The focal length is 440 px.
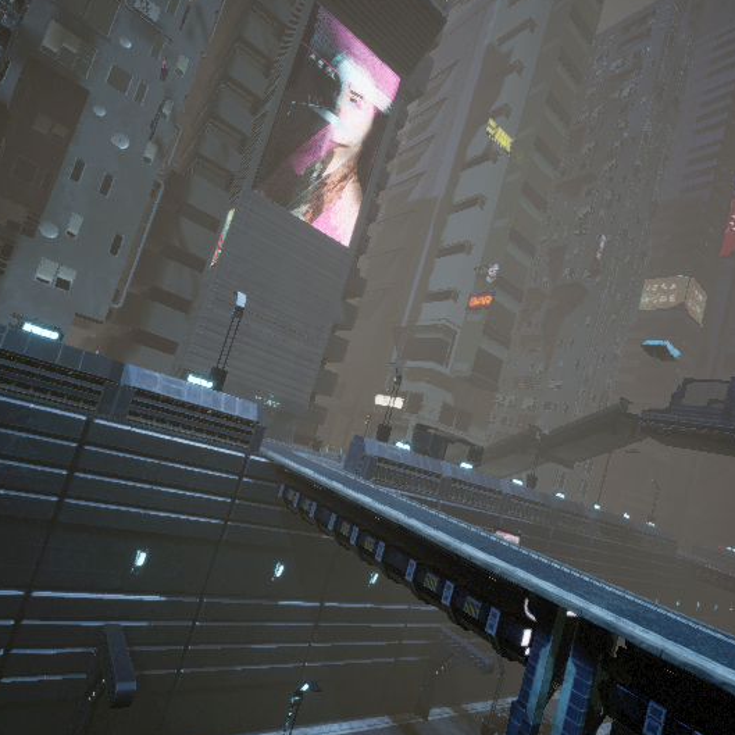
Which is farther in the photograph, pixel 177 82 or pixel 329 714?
pixel 177 82

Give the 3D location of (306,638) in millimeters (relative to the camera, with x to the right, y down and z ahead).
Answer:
(-2910, 12737, 20037)

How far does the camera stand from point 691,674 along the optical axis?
7.04 m

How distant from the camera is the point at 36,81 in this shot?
25300 mm

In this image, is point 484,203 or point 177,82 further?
point 484,203

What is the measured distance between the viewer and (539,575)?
33.4 feet

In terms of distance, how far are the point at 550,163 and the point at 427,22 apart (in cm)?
3002

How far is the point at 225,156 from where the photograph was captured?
31.1 metres

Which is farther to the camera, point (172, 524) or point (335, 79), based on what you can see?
point (335, 79)

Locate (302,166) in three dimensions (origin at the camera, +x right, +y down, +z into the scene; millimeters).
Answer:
(-7753, -23127, 52347)

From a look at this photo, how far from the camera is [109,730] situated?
50.2 feet

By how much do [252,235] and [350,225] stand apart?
9308 millimetres

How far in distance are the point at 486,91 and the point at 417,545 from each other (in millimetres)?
65132

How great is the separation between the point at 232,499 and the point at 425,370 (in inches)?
1473

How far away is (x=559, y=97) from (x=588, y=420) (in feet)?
147

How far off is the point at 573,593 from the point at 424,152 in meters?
70.1

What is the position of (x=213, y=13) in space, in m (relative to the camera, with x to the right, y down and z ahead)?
(-9.90, -22.38, 28.88)

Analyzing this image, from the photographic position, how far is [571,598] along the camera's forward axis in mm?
8821

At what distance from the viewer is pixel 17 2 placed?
2156 centimetres

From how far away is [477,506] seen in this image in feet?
90.4

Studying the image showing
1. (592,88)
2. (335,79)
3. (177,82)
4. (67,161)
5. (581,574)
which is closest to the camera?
(581,574)

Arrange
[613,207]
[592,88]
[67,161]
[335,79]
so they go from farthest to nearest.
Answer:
1. [592,88]
2. [613,207]
3. [335,79]
4. [67,161]

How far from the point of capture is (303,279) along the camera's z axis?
104 feet
